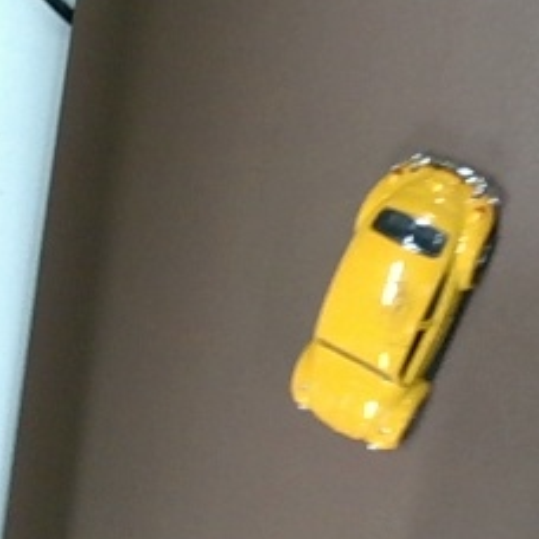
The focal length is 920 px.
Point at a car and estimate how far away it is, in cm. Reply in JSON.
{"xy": [429, 221], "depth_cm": 31.4}
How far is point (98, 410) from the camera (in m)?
0.407
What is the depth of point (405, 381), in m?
0.328
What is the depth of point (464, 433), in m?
0.344
